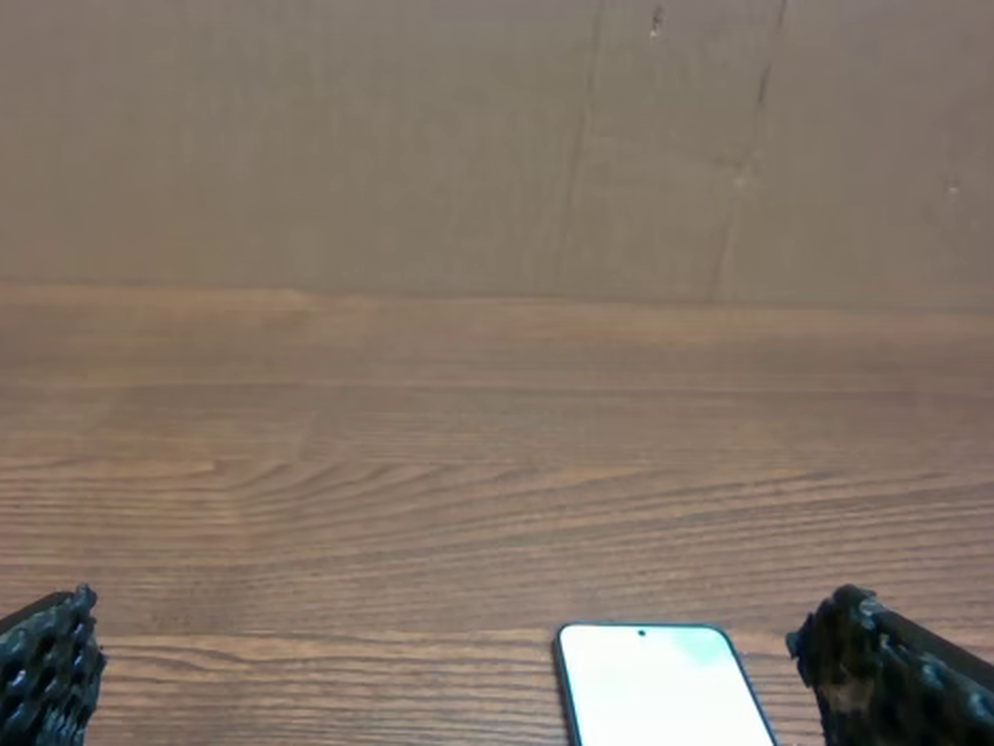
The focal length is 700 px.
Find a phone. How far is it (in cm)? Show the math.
Location: (665, 712)
Edge pixels: (565, 696), (755, 696)
Size in pixels = 755 - 565 = 190 px
Real size ~ 7.7 cm
Distance from the camera = focal length * real size / size in pixels = 700 * 7.7 / 190 = 28.4 cm
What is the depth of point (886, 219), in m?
0.62
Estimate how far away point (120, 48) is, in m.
0.52
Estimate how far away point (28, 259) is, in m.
0.59
